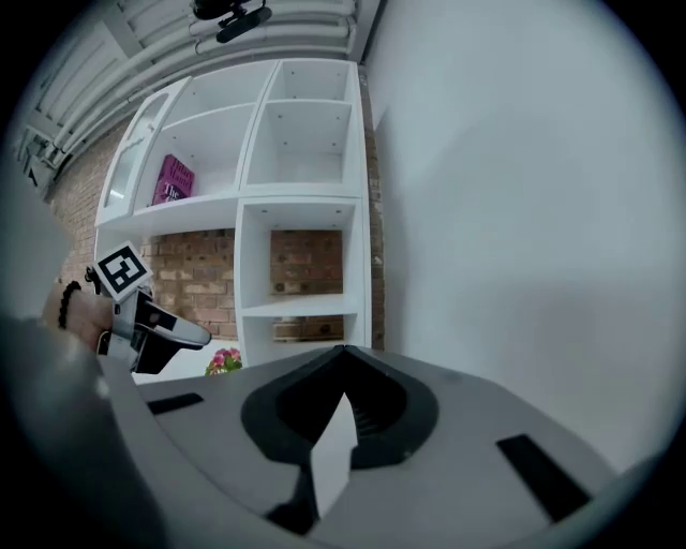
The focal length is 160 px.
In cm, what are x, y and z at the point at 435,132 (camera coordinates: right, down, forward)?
(24.1, -36.3, 32.3)

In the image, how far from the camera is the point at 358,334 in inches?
14.19

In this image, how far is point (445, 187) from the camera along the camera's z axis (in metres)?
0.33

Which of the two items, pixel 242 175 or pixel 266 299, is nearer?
pixel 242 175

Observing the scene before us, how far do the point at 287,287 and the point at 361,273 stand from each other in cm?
39.7

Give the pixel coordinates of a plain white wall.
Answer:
(515, 216)

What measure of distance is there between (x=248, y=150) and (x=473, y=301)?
0.61m

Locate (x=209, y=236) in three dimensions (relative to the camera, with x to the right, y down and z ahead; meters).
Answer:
(-0.597, -0.138, 0.581)

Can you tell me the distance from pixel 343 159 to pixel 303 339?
737mm

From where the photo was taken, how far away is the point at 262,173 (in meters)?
0.41

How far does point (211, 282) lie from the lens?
581mm

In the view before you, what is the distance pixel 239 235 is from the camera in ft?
1.03

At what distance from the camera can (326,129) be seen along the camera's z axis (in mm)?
465

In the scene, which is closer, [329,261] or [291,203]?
[291,203]

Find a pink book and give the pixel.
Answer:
(169, 179)

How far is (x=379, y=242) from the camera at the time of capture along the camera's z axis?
0.71m

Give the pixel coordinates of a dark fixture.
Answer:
(230, 16)

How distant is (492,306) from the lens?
0.22 meters

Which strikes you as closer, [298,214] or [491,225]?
[491,225]

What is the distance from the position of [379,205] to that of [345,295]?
0.47 metres
